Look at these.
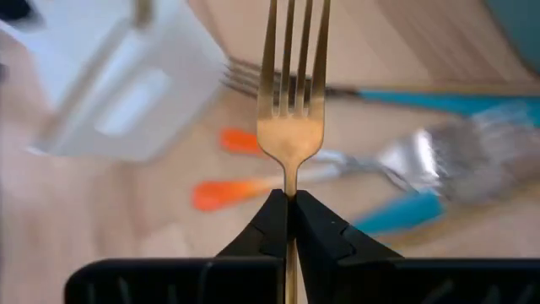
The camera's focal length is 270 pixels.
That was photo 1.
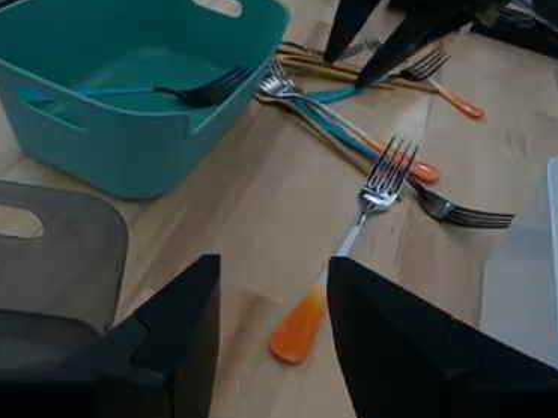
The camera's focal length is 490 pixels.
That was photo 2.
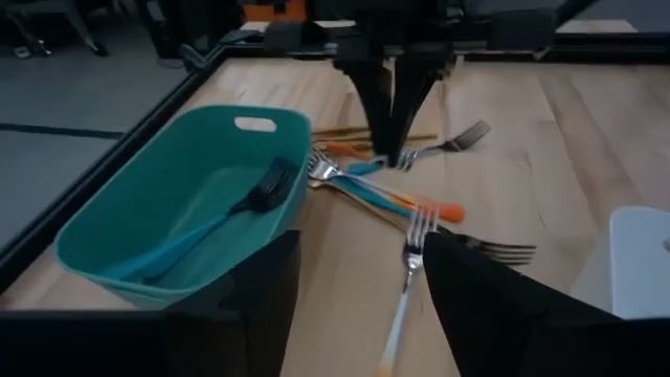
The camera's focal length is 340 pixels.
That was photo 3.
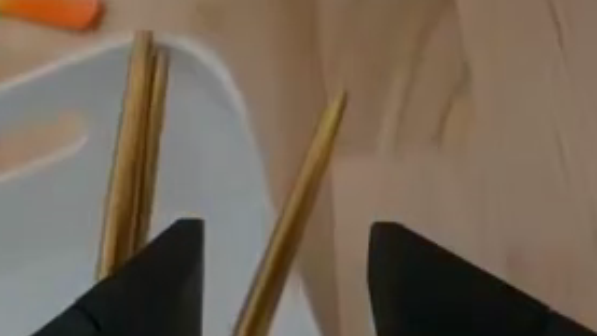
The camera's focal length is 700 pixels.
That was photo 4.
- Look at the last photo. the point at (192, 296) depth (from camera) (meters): 0.088
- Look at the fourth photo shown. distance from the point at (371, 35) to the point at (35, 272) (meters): 0.137
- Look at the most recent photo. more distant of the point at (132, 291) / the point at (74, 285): point at (74, 285)
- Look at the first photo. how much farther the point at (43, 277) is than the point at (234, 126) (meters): 0.043
